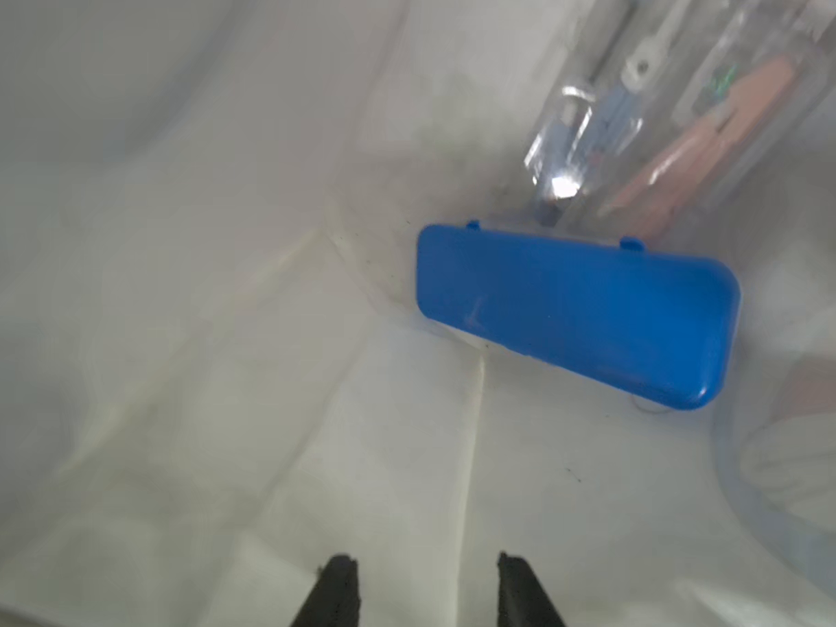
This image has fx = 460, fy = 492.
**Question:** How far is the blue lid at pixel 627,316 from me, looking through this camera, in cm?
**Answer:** It's roughly 16.4 cm from the lens.

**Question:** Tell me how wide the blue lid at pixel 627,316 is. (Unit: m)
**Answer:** Just about 0.047 m.

